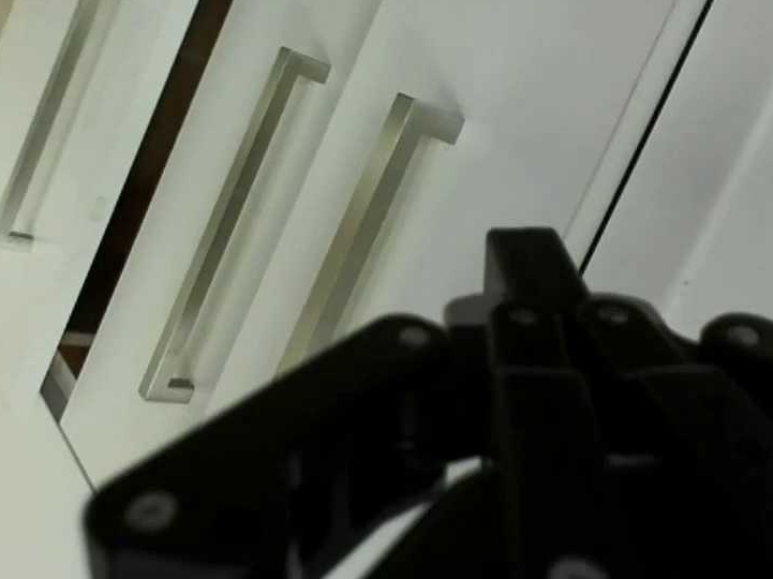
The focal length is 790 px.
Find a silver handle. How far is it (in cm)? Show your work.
Position in the image: (168, 382)
Opposite edges: (160, 401), (306, 55)
Apparent size = √((306 - 160)² + (401 - 55)²) = 376 px
Physical size ≈ 27.0 cm
Distance from the camera = focal length × physical size / apparent size = 790 × 27.0 / 376 = 56.7 cm
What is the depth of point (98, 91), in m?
0.64
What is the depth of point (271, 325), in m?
0.47
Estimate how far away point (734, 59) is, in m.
0.29
